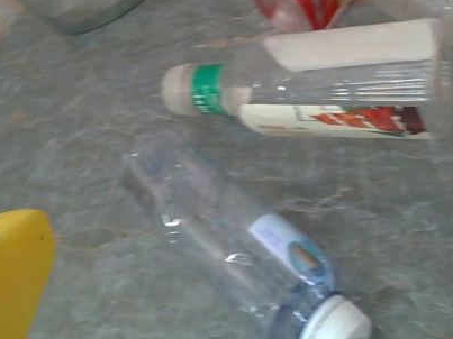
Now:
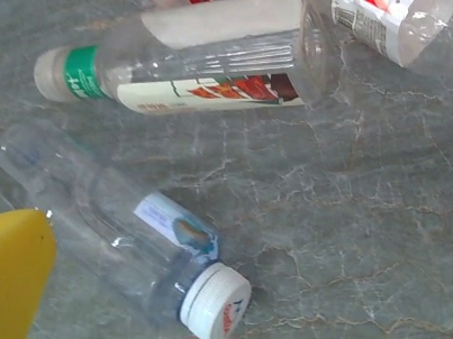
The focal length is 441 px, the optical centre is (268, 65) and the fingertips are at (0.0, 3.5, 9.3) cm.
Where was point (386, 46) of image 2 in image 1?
out of view
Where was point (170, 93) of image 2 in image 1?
[292, 117]
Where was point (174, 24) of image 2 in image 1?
[298, 48]
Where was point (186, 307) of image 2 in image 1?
[306, 336]
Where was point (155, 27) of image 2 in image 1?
[279, 50]
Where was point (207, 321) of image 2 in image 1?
out of view
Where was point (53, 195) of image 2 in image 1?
[179, 205]
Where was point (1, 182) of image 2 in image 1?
[133, 186]
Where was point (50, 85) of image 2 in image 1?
[175, 99]
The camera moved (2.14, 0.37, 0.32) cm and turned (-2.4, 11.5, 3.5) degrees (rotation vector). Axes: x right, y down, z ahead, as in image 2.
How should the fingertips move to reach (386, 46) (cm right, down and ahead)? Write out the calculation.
Same point in image 1: out of view, so can't triangulate
Depth by eye ≈ 25.8 cm
Right of the camera = (x − centre x) × depth / focal length = (386 − 268) × 25.8 / 441 = 6.9 cm
Down from the camera = (y − centre y) × depth / focal length = (46 − 65) × 25.8 / 441 = -1.1 cm
From the fingertips = (right, down, depth) − fingertips = (6.9, -1.1, 25.8) − (0.0, 3.5, 9.3) = (6.9, -4.6, 16.5) cm
Would closing now pinch that exact spot? no
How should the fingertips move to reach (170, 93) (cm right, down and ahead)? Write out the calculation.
Same point in image 1: (292, 117)
Lens distortion: small
Corrected for the turn = (292, 117) rotated by (2.4, -11.5, -3.5) degrees = (206, 100)
Shift in x = 206 − 170 = 36 px
Pixels from centre = 206 − 268 = -62 px
Depth = (focal length × move right − pixels from centre × move ahead) / shift = (441 × 2.14 − (-62) × 0.32) / 36 = (943.74 − (-19.84)) / 36 = 963.58 / 36 = 26.8 cm
Right of the camera = (x − centre x) × depth / focal length = (170 − 268) × 26.8 / 441 = -6.0 cm
Down from the camera = (y − centre y) × depth / focal length = (93 − 65) × 26.8 / 441 = 1.7 cm
From the fingertips = (right, down, depth) − fingertips = (-6.0, 1.7, 26.8) − (0.0, 3.5, 9.3) = (-6.0, -1.8, 17.5) cm
Would closing now pinch that exact spot? no
